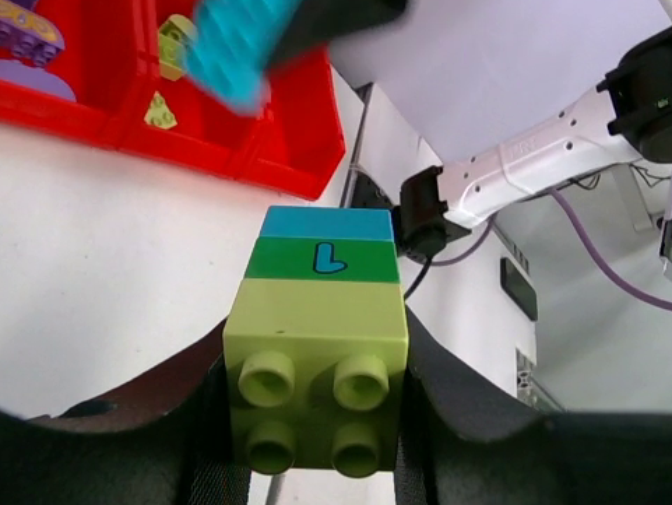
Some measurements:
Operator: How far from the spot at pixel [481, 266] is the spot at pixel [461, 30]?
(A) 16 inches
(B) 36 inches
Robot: (A) 16 inches
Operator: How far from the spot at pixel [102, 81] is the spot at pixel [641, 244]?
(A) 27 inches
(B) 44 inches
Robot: (B) 44 inches
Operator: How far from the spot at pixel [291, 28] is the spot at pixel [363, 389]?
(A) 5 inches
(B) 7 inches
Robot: (B) 7 inches
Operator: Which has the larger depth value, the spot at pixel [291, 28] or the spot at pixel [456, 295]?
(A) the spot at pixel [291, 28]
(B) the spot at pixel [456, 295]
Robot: (B) the spot at pixel [456, 295]
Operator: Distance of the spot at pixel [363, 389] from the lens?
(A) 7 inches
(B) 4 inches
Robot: (B) 4 inches
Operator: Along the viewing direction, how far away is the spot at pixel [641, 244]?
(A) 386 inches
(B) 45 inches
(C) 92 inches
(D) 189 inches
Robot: (B) 45 inches
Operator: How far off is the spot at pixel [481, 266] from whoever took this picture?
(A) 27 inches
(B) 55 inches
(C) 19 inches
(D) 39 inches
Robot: (D) 39 inches
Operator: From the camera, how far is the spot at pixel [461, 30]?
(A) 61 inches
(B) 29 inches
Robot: (B) 29 inches
